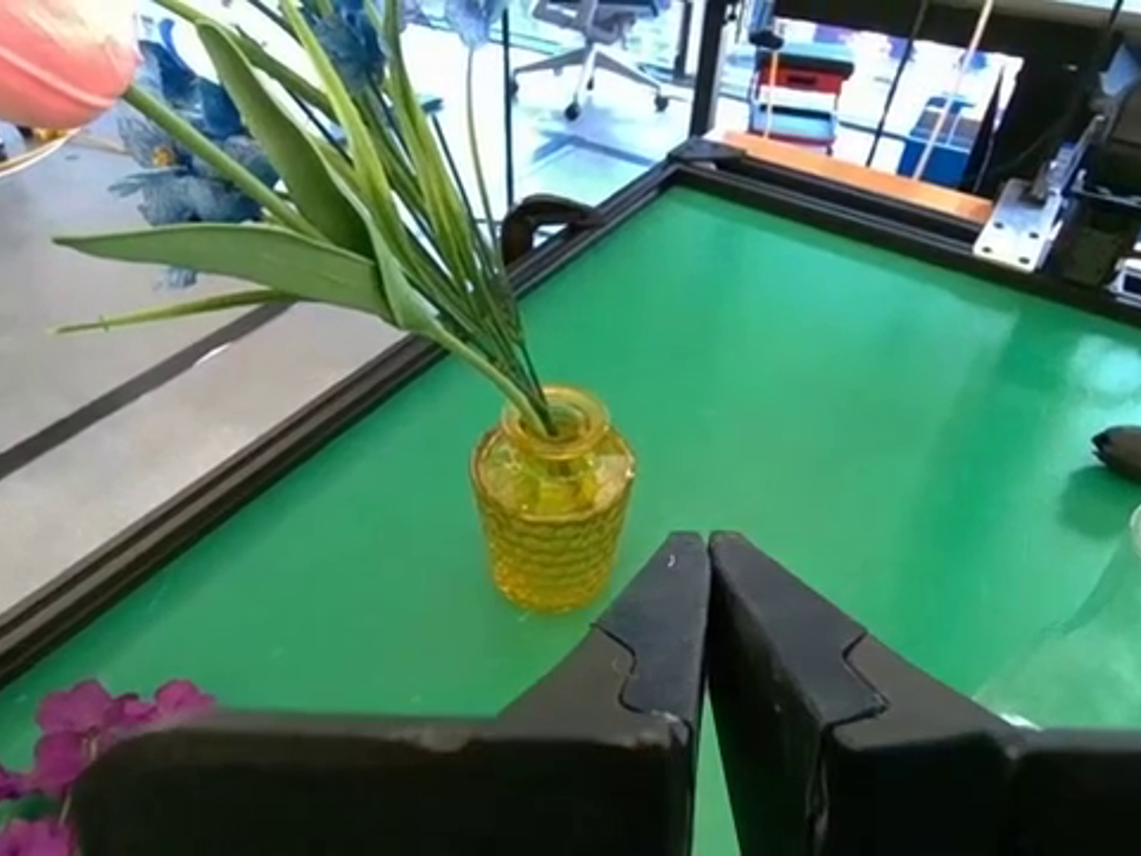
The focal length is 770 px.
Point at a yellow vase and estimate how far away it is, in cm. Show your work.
Location: (552, 505)
Edge pixels: (481, 513), (630, 487)
Apparent size = sqrt((630 - 481)^2 + (513 - 487)^2) = 151 px
True size: about 6.6 cm
Depth = focal length * true size / apparent size = 770 * 6.6 / 151 = 33.7 cm
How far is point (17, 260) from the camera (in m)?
2.076
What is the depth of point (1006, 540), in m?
0.424
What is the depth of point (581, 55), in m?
3.242
